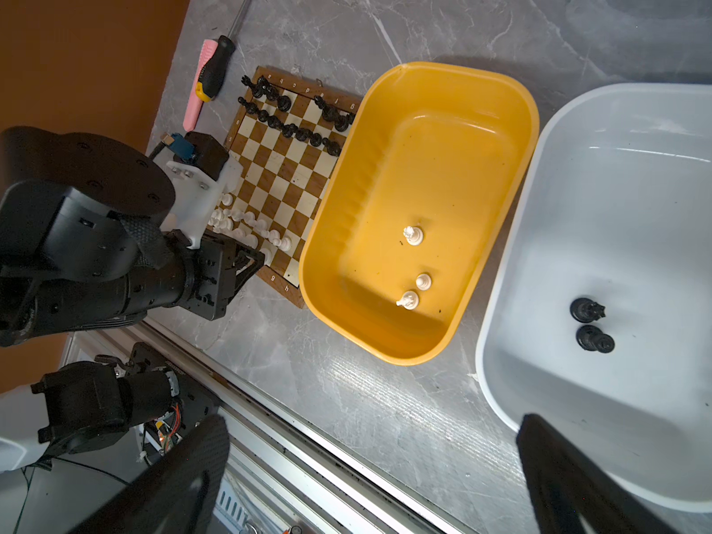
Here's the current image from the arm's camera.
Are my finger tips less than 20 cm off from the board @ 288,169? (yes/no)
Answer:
no
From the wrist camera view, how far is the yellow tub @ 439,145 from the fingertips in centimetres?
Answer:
29.2 cm
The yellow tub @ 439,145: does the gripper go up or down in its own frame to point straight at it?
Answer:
up
